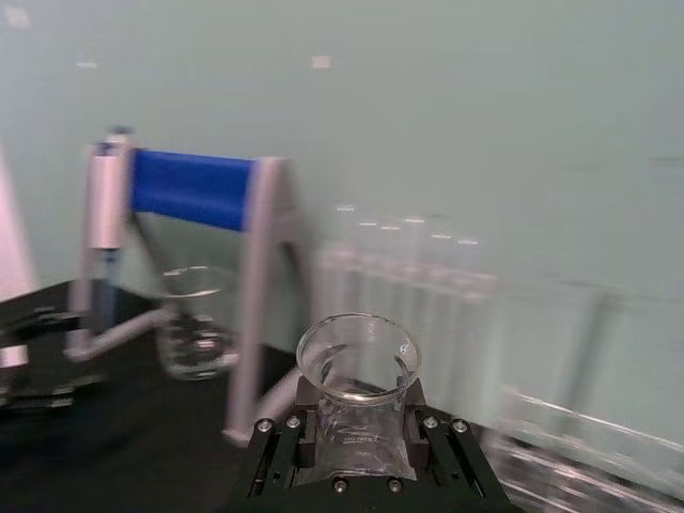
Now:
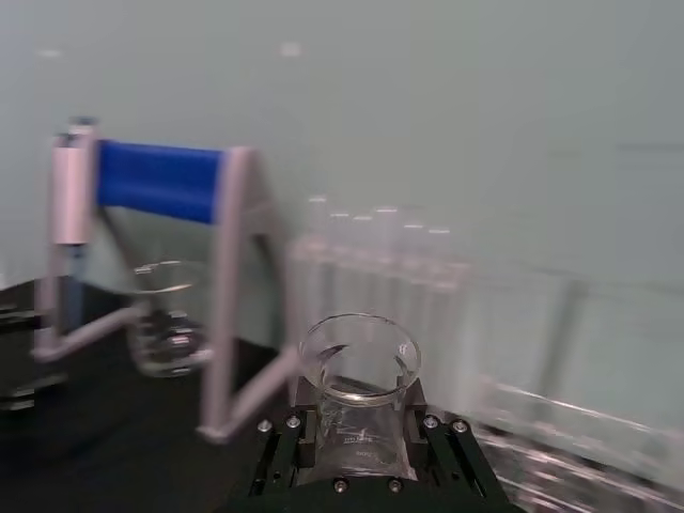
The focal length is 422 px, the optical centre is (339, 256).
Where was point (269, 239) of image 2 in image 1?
[297, 248]
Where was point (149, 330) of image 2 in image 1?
[176, 333]
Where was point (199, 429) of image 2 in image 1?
[225, 431]
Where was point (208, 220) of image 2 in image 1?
[238, 227]
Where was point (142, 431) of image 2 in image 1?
[170, 432]
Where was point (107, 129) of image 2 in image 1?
[142, 138]
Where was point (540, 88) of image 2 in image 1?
[571, 100]
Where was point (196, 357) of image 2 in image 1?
[221, 361]
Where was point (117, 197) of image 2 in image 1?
[149, 203]
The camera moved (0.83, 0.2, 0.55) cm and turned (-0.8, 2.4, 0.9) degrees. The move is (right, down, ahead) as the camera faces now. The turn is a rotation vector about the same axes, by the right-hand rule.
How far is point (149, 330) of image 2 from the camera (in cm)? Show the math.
Match in image 1: (176, 333)
Lens distortion: small
Without the rotation = (176, 333) rotated by (0.8, -2.4, -0.9) degrees = (157, 331)
Parallax in x = 157 − 149 = 8 px, too small to triangulate
Estimated depth ≈ 50.8 cm
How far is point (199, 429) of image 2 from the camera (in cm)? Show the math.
Match in image 1: (225, 431)
Lens distortion: small
Without the rotation = (225, 431) rotated by (0.8, -2.4, -0.9) degrees = (209, 428)
Parallax in x = 209 − 199 = 10 px
Pixels from centre = 209 − 339 = -130 px
Depth = (focal length × move right − pixels from centre × move ahead) / parallax = (422 × 0.83 − (-130) × 0.55) / 10 = (350.26 − (-71.5)) / 10 = 421.76 / 10 = 42.2 cm
